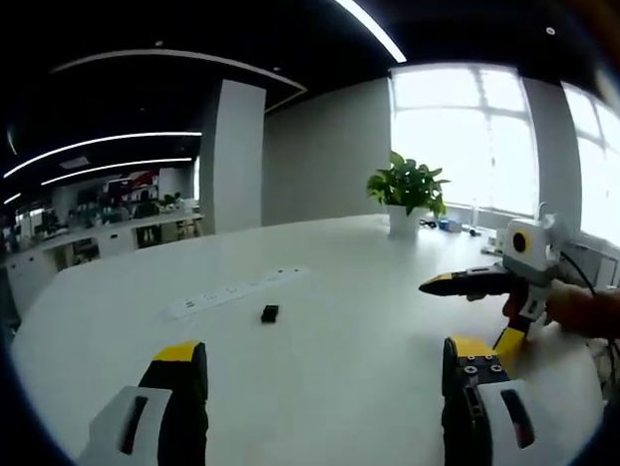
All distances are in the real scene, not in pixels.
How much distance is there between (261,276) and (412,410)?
354mm

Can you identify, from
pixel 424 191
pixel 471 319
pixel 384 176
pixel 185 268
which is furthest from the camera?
pixel 384 176

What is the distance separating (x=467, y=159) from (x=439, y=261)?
1.96 m

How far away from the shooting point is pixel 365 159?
2422mm

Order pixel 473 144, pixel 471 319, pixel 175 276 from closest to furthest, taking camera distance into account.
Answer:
pixel 471 319 → pixel 175 276 → pixel 473 144

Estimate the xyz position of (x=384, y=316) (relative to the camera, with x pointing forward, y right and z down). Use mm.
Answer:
(264, 103, 116)

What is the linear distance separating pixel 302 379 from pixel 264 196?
3722mm

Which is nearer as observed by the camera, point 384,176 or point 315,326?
point 315,326

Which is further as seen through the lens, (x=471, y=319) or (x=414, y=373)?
(x=471, y=319)

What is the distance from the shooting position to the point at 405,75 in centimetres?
192.2

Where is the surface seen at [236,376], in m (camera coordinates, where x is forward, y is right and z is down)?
(0.159, -0.072, 0.136)

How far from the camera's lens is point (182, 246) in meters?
0.65

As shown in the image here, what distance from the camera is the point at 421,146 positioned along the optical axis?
201.5 cm

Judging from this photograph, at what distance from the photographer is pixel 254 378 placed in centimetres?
16.0

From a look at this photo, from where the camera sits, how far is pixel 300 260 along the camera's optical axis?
50.8cm

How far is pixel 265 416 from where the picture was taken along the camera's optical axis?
0.12 m

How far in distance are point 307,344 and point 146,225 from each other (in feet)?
7.28

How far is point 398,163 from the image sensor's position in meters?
0.87

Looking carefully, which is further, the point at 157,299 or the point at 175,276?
the point at 175,276

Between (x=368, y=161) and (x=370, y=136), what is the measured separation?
1.070 ft

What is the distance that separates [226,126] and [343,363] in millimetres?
2605

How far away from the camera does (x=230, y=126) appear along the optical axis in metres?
2.17

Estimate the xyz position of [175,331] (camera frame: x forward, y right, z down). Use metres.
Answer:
(0.214, -0.178, 0.125)
